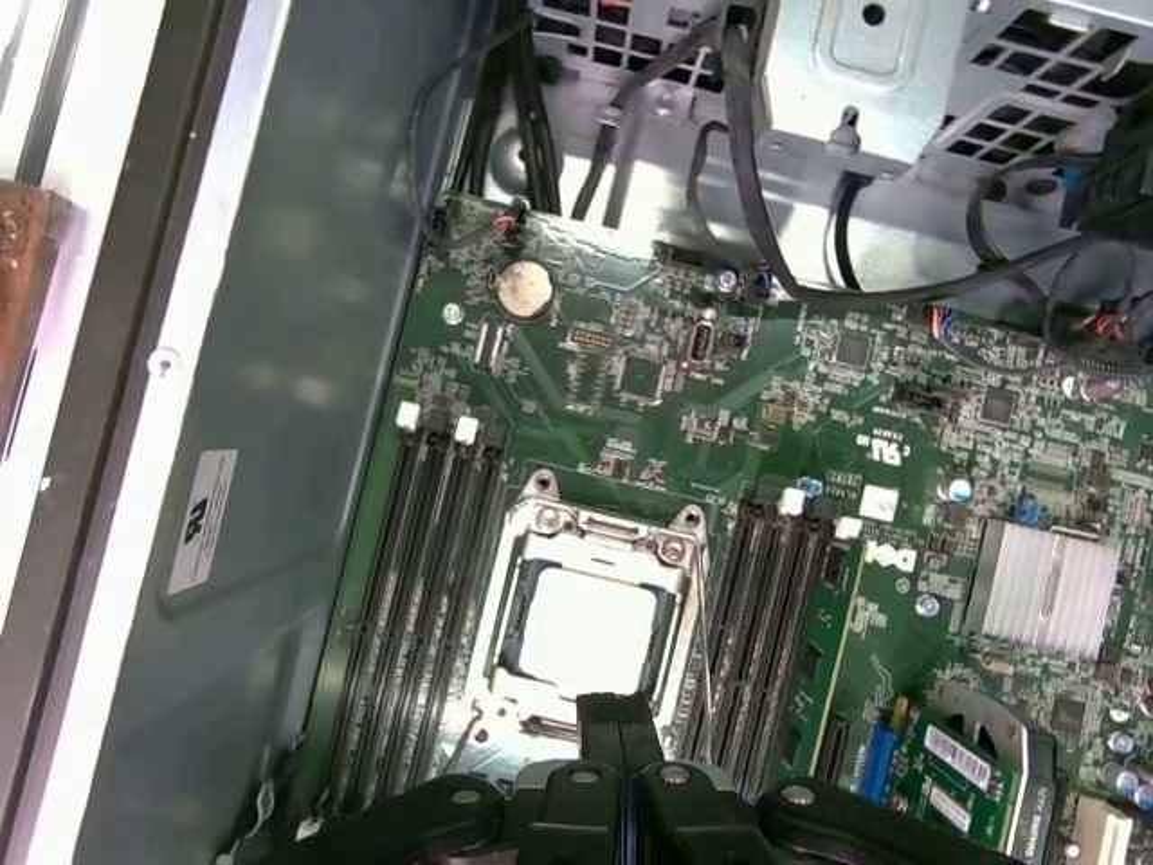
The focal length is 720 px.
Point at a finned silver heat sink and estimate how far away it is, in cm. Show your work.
Position in the image: (1045, 584)
Endpoints: (975, 573), (1108, 603)
Apparent size = √((1108 − 975)² + (603 − 573)²) = 136 px
Physical size ≈ 4.7 cm
Distance from the camera = focal length × physical size ÷ apparent size = 720 × 4.7 ÷ 136 = 24.9 cm
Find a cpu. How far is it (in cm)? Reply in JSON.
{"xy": [581, 637], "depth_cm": 25.1}
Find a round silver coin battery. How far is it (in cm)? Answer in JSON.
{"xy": [526, 285], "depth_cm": 25.6}
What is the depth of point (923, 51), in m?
0.183
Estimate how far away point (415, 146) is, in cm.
22.3
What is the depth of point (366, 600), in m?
0.253
